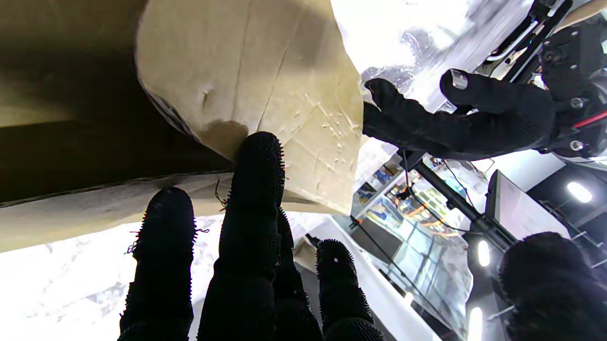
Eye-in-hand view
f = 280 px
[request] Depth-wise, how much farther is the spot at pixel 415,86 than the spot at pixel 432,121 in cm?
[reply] About 17.4 cm.
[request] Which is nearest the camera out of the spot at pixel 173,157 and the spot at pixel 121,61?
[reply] The spot at pixel 121,61.
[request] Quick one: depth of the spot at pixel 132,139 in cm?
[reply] About 12.1 cm.
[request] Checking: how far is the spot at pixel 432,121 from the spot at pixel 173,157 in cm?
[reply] About 20.3 cm.
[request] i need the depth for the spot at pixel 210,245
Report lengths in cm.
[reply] About 30.8 cm.
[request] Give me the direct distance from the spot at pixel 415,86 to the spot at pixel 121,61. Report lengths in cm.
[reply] About 39.8 cm.
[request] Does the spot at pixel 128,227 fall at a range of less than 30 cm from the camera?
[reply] Yes.
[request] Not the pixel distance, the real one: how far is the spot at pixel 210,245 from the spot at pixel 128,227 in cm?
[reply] About 14.5 cm.
